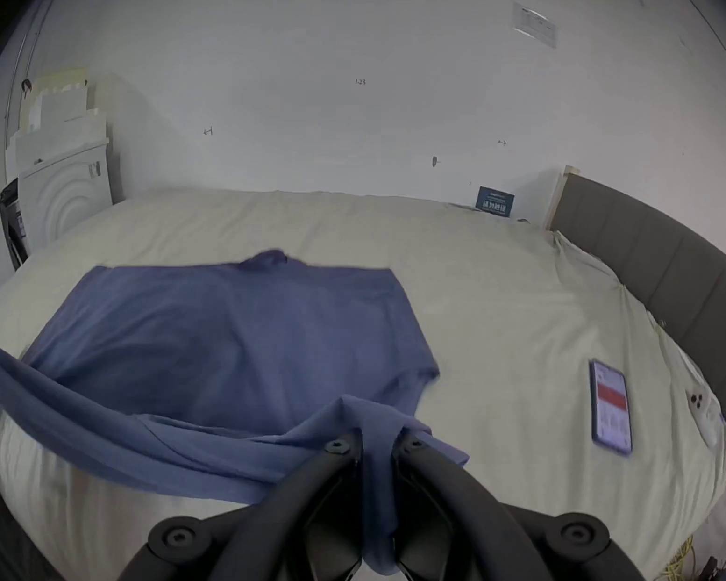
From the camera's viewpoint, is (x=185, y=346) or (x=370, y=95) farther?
(x=370, y=95)

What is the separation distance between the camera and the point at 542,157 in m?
0.923

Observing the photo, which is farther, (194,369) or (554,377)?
(554,377)

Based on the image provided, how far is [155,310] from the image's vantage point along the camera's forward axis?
0.316m

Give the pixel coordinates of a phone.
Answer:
(609, 408)

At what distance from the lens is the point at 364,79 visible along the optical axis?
827 mm

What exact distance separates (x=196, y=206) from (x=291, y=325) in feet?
2.353

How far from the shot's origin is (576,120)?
0.792 metres

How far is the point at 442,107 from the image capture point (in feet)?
2.848

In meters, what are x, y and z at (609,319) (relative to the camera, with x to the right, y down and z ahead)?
(0.547, 0.051, 0.418)

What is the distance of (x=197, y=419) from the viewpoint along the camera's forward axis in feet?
0.674

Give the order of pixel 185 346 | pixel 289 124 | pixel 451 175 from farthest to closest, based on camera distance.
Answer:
pixel 451 175 → pixel 289 124 → pixel 185 346

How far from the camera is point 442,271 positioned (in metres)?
0.497

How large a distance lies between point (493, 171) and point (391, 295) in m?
0.943

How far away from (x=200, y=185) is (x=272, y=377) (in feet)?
3.874

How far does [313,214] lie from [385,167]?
1.535 feet

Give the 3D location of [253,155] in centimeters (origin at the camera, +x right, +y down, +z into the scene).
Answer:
(-46.4, -57.3, 98.6)

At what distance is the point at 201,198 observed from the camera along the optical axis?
84.7cm
